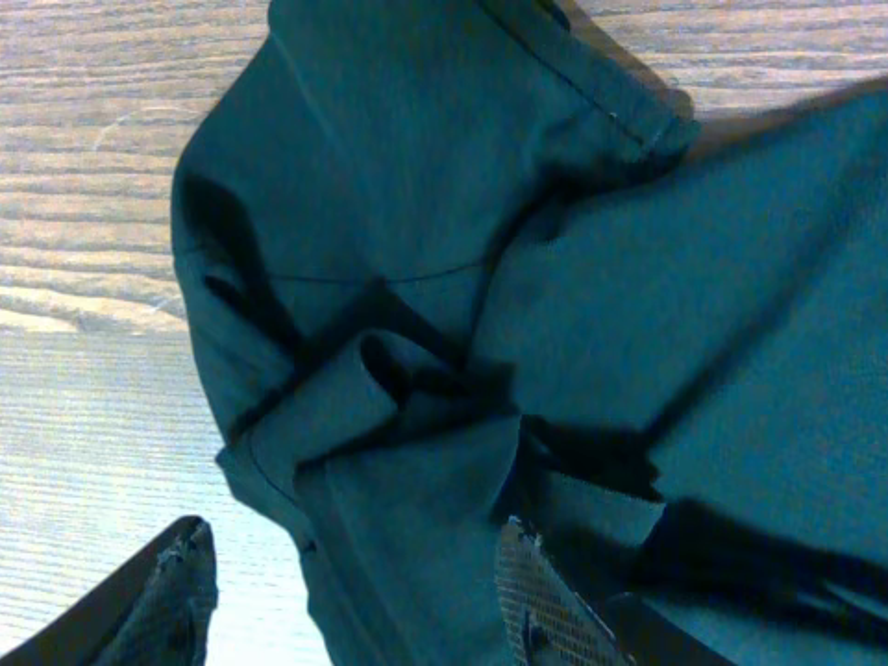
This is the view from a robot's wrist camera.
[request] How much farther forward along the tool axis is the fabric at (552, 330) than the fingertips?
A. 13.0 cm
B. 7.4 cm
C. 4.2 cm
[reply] A. 13.0 cm
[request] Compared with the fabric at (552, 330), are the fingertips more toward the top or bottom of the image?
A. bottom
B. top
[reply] A. bottom
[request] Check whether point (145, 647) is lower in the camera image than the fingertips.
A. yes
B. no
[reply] A. yes
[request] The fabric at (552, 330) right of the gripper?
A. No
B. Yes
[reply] B. Yes
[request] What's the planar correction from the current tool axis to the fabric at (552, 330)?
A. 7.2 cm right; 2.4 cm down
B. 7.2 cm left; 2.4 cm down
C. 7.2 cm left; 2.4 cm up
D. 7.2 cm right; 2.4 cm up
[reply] A. 7.2 cm right; 2.4 cm down
